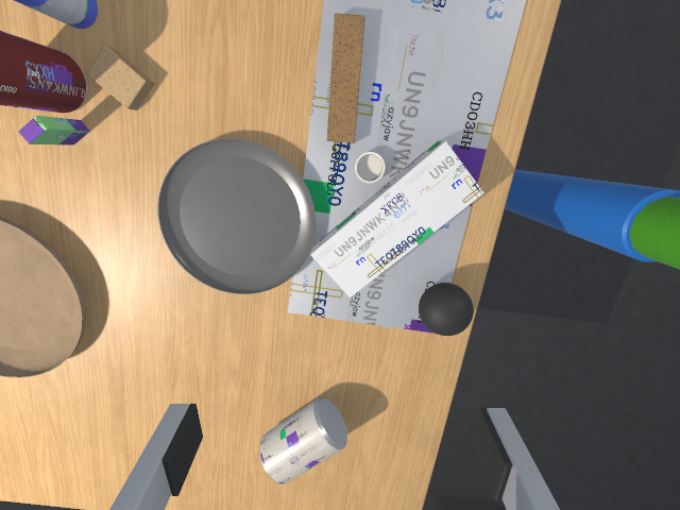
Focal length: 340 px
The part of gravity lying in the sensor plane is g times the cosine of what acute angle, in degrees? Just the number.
73
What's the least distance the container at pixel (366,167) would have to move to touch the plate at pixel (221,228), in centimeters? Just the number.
5.9
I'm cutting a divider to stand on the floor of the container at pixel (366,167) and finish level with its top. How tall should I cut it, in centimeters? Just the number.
1.3
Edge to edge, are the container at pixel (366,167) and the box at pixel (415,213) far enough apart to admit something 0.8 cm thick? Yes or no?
Yes.
